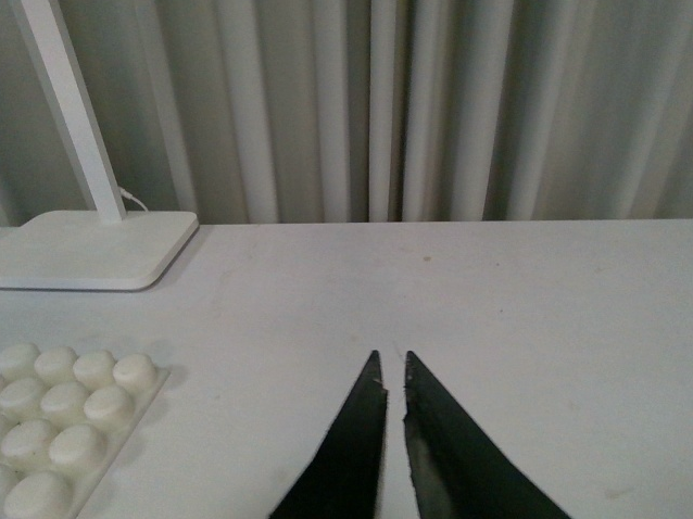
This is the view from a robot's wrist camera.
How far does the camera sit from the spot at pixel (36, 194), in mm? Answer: Depth: 620 millimeters.
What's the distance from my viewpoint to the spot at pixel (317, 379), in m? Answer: Depth: 0.337 meters.
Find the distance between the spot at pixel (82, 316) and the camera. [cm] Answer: Roughly 41.1 centimeters from the viewpoint.
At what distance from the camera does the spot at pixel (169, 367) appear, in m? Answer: The depth is 0.350 meters.
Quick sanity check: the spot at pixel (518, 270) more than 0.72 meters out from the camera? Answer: no
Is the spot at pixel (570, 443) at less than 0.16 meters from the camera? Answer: no
